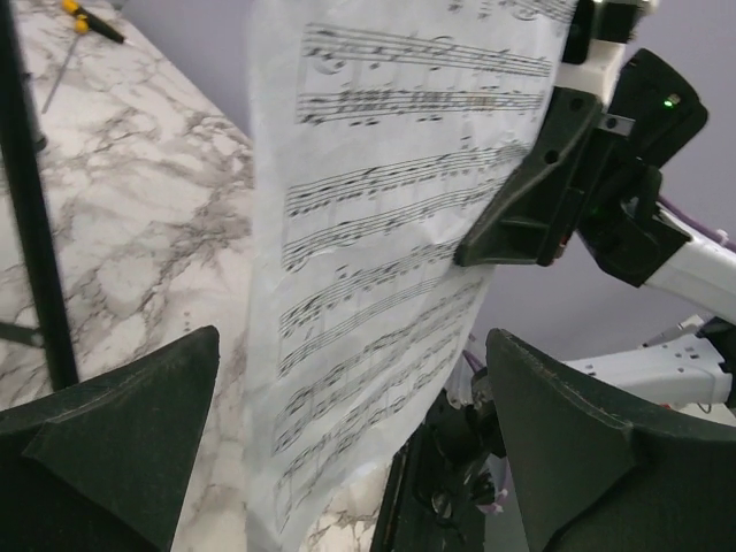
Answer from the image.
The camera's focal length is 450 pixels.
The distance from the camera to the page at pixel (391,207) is 6.5in.
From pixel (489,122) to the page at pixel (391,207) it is 2.7in.
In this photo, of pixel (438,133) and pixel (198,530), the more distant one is pixel (198,530).
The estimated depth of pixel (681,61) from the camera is 22.6in.
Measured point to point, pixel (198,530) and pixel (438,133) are 12.6in apart.
